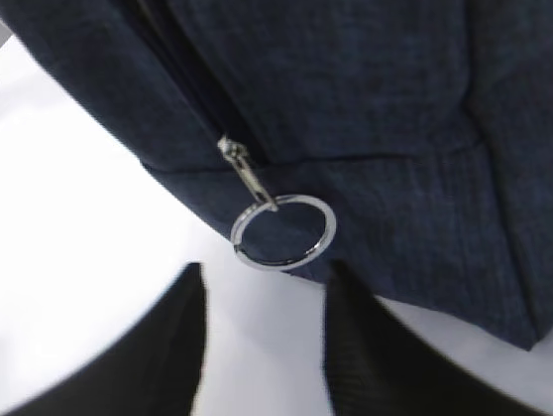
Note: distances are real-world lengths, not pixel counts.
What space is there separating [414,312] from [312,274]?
0.040 meters

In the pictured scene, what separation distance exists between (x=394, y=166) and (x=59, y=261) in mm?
272

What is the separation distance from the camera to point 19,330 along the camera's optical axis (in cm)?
30.3

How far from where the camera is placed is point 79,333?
273 mm

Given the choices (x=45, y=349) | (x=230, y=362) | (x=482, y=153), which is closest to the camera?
(x=230, y=362)

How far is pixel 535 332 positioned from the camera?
0.507 ft

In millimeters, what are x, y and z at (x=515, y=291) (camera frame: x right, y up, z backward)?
(67, -23, -140)

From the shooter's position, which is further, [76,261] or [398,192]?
[76,261]

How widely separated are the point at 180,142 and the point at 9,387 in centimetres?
23.1

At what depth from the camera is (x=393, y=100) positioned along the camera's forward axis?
0.094 metres

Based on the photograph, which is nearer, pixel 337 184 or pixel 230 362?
pixel 230 362

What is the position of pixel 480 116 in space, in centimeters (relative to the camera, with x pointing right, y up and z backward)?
(4.0, 1.8, -9.6)

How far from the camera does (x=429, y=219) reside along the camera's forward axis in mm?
124

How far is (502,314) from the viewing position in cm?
15.0

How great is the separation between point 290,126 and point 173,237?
6.98 inches

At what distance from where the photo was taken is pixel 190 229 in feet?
0.887

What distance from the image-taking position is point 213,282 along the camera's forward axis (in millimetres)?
242

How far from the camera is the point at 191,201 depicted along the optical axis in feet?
0.501

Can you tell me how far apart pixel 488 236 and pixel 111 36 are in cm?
10.0

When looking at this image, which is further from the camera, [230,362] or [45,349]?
[45,349]

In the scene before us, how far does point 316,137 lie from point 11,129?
0.468 meters

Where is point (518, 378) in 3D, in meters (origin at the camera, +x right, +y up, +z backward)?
(0.076, -0.053, -0.157)

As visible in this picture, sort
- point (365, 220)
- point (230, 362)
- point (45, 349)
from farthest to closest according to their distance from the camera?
1. point (45, 349)
2. point (365, 220)
3. point (230, 362)
